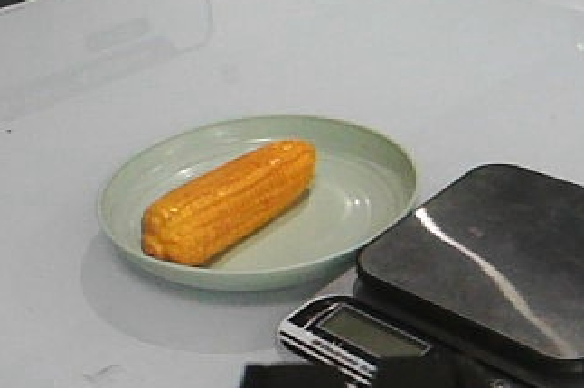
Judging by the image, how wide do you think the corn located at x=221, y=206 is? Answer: 1.7 inches.
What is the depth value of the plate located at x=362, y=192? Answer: 22.6 inches.
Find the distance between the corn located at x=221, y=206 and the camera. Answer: 20.0 inches.
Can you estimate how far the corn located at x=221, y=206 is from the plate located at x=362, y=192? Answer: 4.2 inches.
